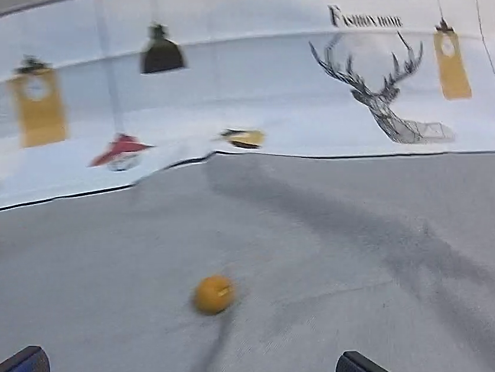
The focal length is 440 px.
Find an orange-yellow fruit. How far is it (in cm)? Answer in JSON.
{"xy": [215, 293], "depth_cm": 30.6}
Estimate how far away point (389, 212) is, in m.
0.38
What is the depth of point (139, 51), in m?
0.51
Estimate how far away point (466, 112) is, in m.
0.56
